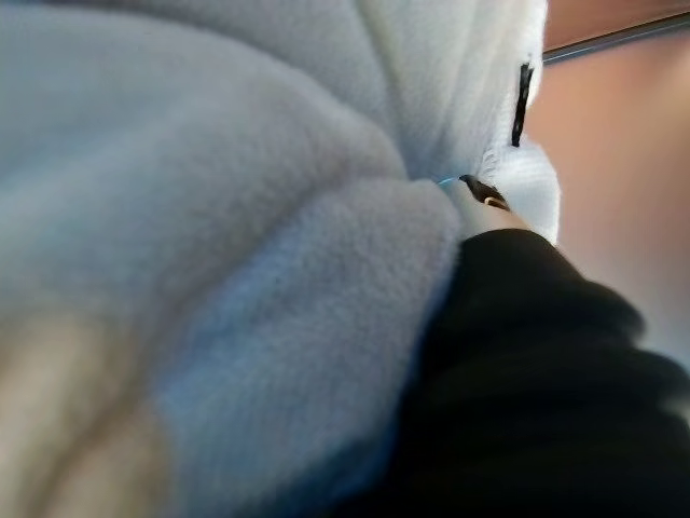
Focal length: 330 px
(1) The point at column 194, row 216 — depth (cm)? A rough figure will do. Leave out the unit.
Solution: 5
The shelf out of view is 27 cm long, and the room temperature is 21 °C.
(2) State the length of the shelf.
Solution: 27 cm
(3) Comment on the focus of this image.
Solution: Soft and blurry overall.
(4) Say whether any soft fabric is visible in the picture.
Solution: Yes, soft fabric is visible in the picture.
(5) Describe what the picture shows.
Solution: A close-up of soft, pale grey-blue fabric with folds, beside a dark ridged shape at the lower right and a brownish-orange surface behind.
